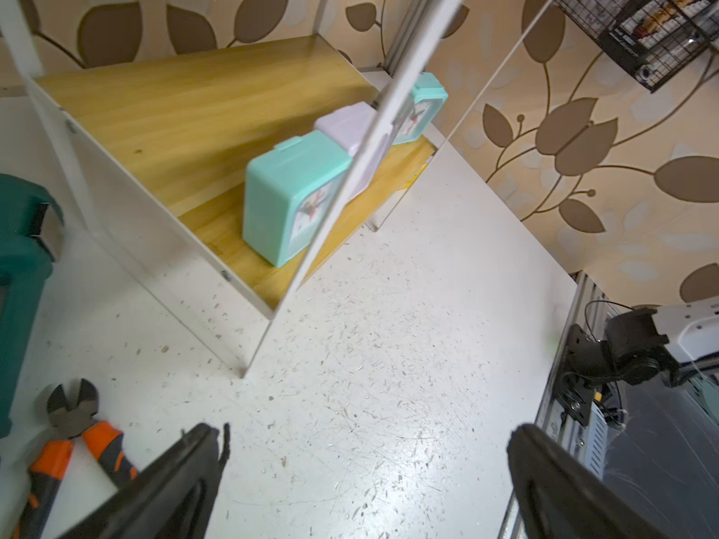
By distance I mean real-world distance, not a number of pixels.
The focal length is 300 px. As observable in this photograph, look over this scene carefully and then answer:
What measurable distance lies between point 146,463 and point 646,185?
2.988 ft

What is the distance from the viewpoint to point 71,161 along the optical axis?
0.238 metres

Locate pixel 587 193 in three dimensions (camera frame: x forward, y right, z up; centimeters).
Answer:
(68.5, 53.0, 16.6)

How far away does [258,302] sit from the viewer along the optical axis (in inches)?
7.23

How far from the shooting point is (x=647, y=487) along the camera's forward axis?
477 millimetres

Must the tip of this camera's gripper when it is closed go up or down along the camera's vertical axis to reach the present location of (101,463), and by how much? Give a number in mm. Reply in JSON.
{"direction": "down", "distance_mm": 83}

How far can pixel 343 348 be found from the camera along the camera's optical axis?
366 millimetres

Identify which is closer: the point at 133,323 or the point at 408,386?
the point at 133,323

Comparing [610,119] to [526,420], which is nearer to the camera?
[526,420]

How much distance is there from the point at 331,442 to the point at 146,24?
1.773ft

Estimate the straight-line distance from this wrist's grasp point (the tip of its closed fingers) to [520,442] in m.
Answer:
0.046

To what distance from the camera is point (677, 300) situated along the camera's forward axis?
657 mm

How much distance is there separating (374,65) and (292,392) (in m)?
0.804

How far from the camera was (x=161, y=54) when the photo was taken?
43.6 cm

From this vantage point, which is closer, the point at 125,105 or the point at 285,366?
the point at 125,105

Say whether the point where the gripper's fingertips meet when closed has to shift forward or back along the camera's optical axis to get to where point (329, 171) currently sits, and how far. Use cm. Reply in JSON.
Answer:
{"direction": "forward", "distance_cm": 7.3}

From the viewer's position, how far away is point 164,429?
25.9 cm

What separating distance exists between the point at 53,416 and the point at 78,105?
0.674ft

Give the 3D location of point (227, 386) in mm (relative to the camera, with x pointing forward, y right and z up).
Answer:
(294, -127, -106)

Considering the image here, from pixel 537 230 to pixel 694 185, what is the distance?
11.39 inches

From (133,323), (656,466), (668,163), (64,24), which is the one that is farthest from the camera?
(668,163)

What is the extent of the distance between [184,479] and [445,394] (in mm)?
372

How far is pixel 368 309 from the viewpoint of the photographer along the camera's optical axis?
40.8 centimetres

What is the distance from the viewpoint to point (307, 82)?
30.8cm

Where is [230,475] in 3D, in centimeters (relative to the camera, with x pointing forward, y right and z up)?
(26.3, -11.1, -16.7)

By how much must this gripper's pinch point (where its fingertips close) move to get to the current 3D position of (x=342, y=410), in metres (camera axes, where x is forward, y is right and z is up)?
(0.235, -0.020, -0.094)

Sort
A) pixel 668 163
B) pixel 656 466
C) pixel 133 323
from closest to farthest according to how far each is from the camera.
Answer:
pixel 133 323 < pixel 656 466 < pixel 668 163
